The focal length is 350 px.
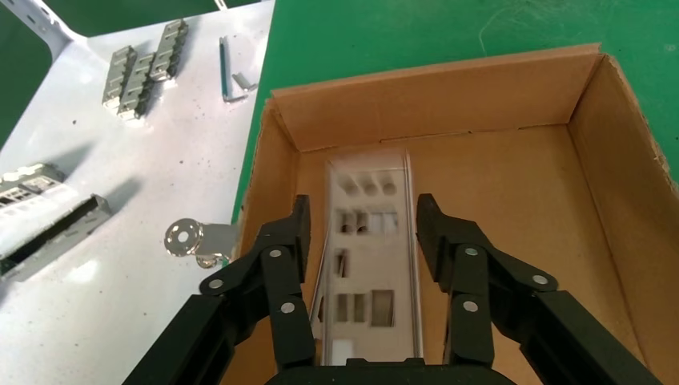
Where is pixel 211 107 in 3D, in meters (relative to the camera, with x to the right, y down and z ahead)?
(-0.171, -0.120, 0.462)

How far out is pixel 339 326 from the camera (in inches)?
7.35

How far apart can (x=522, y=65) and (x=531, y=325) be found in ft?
0.45

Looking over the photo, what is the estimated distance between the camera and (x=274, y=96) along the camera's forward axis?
0.21 metres

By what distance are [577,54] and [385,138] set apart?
0.11 m

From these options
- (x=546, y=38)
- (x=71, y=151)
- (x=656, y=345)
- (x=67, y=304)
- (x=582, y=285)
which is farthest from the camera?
(x=71, y=151)

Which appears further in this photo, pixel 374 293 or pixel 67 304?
pixel 67 304

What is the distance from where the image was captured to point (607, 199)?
0.18m

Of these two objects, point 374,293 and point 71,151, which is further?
point 71,151

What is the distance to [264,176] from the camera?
0.660ft

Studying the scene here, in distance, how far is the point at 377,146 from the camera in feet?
0.77

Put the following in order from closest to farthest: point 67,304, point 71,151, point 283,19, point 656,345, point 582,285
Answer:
point 656,345, point 582,285, point 283,19, point 67,304, point 71,151

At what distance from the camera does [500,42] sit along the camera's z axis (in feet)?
0.84

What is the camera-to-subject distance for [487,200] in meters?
0.20

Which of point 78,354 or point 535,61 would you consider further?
point 78,354

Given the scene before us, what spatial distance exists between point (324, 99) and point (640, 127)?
0.506 feet

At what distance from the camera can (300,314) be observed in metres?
0.09

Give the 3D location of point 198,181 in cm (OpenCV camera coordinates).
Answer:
(-16.8, -1.8, 41.1)

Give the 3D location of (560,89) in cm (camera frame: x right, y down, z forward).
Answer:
(12.2, -5.9, 19.1)

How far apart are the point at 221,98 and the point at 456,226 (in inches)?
16.33

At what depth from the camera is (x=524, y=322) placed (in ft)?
0.34

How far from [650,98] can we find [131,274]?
47.0cm

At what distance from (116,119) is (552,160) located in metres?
0.54
